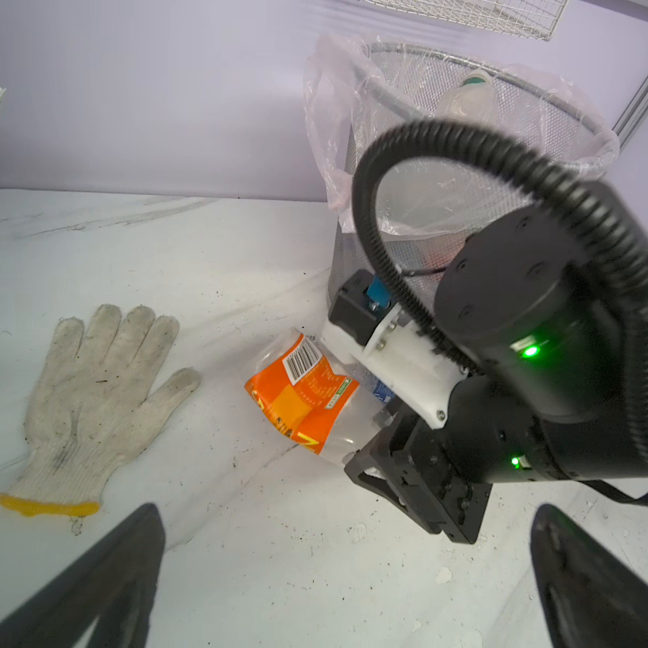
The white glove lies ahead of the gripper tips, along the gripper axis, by 21 cm.
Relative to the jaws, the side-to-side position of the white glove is 24 cm left.
